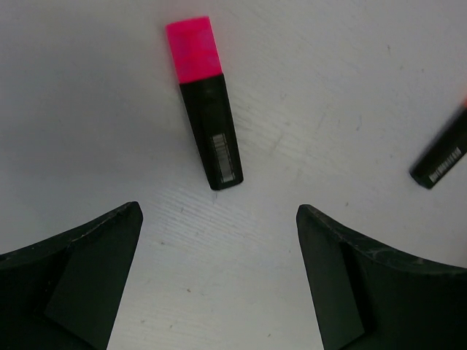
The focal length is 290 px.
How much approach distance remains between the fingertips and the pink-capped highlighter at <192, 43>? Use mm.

78

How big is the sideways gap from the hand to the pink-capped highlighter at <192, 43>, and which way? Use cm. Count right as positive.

-1.5

